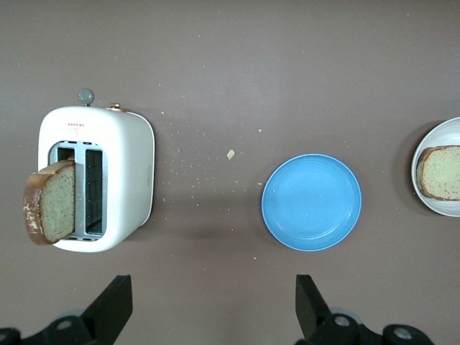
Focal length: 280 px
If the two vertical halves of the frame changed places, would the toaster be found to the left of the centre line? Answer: No
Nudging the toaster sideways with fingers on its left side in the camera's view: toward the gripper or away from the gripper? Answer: Toward the gripper
